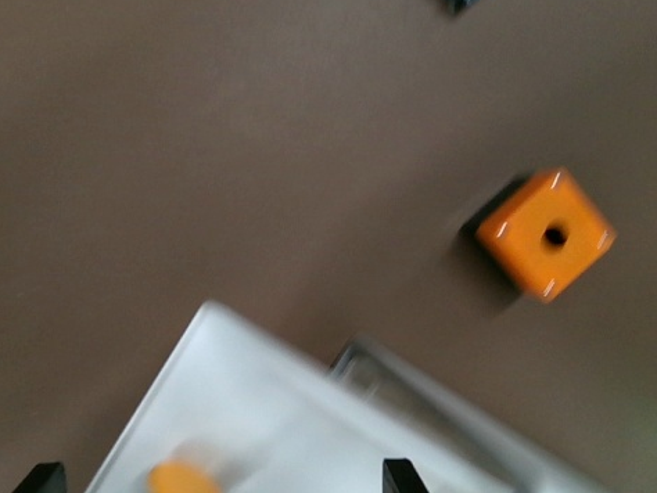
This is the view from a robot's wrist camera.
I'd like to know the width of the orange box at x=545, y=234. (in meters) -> To grasp the orange box at x=545, y=234, the gripper must open about 0.084 m.
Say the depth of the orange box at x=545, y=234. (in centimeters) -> The estimated depth of the orange box at x=545, y=234 from the camera is 44.2 cm.
